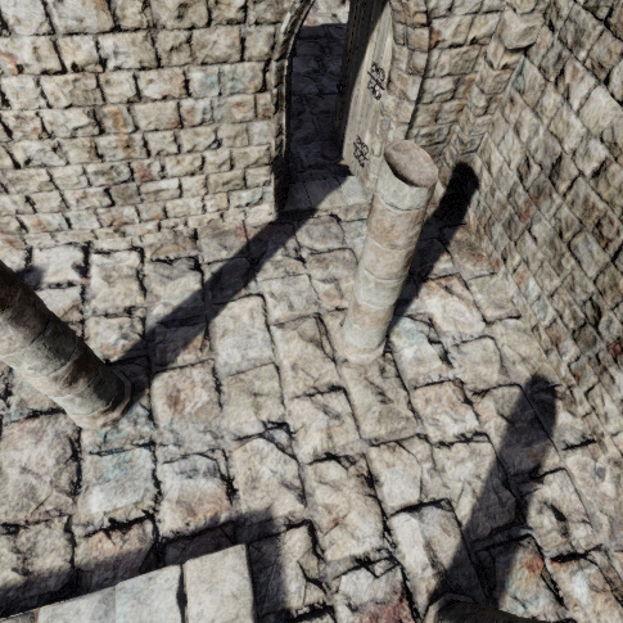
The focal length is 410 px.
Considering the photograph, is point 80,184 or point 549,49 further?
point 80,184

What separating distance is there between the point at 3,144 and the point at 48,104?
2.75 ft

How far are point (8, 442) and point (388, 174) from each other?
5.39 m

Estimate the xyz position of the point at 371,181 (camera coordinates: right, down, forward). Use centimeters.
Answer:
(114, -243, 735)

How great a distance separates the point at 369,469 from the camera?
5247mm

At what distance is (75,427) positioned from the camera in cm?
548

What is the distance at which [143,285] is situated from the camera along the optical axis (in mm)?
6586

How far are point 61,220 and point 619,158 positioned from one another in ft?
24.8

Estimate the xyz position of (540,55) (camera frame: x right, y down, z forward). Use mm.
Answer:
(3014, -3374, 4877)

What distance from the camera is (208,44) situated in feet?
15.4

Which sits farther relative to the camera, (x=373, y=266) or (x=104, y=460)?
(x=104, y=460)

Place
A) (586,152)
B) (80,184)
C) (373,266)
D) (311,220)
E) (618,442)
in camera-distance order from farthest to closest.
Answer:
1. (311,220)
2. (80,184)
3. (618,442)
4. (586,152)
5. (373,266)

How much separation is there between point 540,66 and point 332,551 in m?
6.50

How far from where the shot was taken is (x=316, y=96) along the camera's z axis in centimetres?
913

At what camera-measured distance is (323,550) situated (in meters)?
4.83

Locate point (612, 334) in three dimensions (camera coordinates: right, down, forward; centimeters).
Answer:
(370, 27, 477)

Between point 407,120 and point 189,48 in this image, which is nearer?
point 189,48

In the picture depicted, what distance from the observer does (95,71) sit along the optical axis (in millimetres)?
4736

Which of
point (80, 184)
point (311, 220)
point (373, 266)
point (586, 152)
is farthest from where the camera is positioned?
point (311, 220)

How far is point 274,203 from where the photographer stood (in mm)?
7027

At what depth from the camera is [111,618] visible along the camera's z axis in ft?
14.0

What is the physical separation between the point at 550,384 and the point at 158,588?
17.8 ft

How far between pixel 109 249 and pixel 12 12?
343cm
